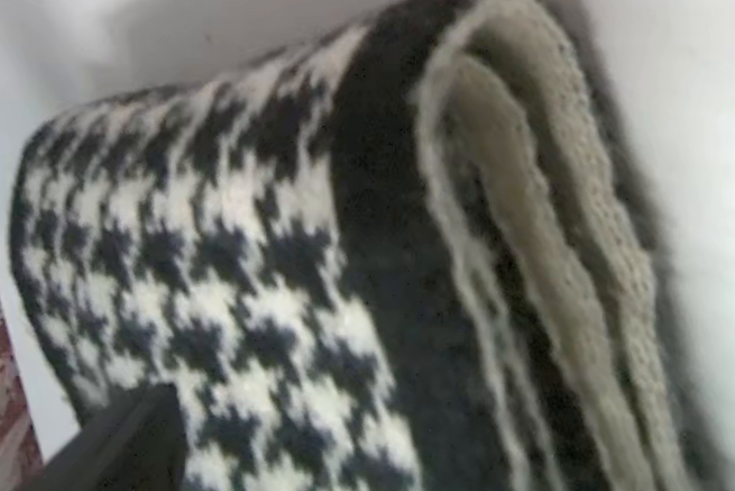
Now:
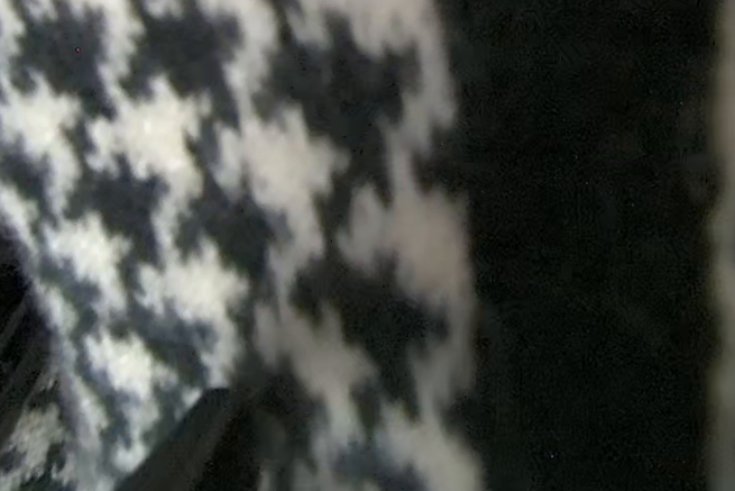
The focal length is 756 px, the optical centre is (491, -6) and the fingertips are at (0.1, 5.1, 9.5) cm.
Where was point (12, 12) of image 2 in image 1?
[166, 324]
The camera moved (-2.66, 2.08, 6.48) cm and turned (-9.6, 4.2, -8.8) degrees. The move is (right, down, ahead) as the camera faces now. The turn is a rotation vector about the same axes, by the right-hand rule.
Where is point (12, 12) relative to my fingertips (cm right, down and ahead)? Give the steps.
Match in image 1: (166, 324)
Lens distortion: small, but non-square pixels can throw off triangulation
Depth ≈ 10.0 cm
Right of the camera = (x - centre x) * depth / focal length = (12 - 491) * 10.0 / 756 = -6.3 cm
Down from the camera = (y - centre y) * depth / focal length = (12 - (-6)) * 10.0 / 756 = 0.2 cm
From the fingertips = (right, down, depth) - fingertips = (-6.3, 0.2, 10.0) - (0.1, 5.1, 9.5) = (-6.4, -4.9, 0.5) cm
Between the fingers? no
